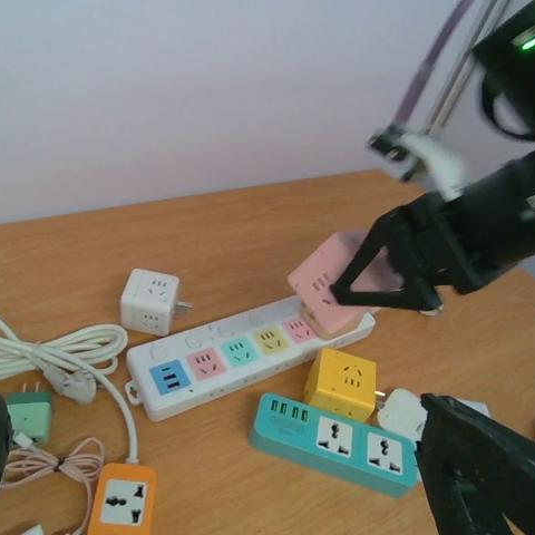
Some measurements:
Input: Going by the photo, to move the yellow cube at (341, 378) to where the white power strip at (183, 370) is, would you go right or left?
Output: left
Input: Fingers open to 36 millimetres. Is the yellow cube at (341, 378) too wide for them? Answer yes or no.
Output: yes
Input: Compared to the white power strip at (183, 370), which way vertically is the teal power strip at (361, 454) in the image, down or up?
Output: down
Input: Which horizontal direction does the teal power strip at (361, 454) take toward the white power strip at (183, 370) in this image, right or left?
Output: left
